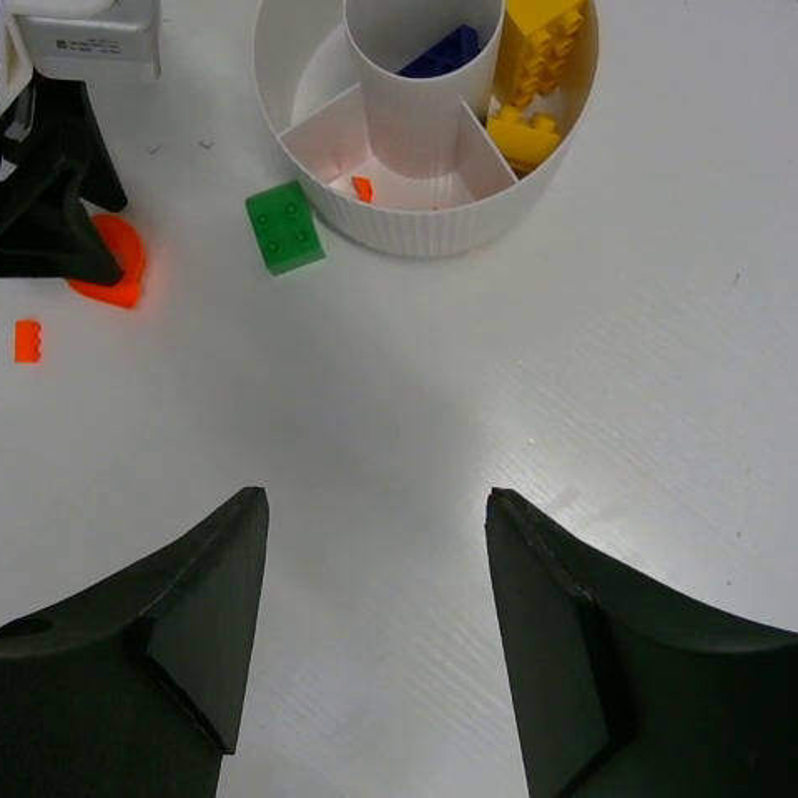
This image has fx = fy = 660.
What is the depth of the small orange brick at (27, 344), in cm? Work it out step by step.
Real span ≈ 2.5 cm
Edges: (27, 320), (27, 363)
Span in the image = 363 - 320 = 43 px
Depth = focal length × real span / span in the image = 660 × 2.5 / 43 = 38.4 cm
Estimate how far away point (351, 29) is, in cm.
26.8
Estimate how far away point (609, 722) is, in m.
0.070
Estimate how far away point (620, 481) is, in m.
0.348
